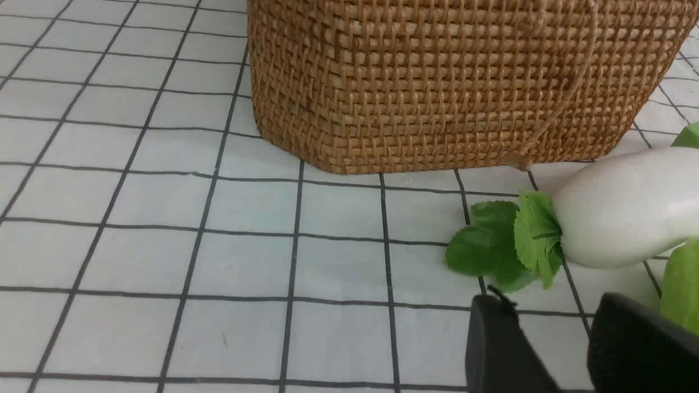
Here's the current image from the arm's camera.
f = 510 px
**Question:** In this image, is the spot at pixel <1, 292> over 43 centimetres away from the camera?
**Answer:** no

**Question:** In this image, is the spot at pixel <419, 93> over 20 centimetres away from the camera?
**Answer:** yes

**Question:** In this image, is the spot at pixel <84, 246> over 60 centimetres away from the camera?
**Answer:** no

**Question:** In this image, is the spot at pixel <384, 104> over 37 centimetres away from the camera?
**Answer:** no

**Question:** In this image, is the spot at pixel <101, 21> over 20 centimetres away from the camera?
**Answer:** yes

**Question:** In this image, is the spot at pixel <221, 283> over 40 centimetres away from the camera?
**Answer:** no

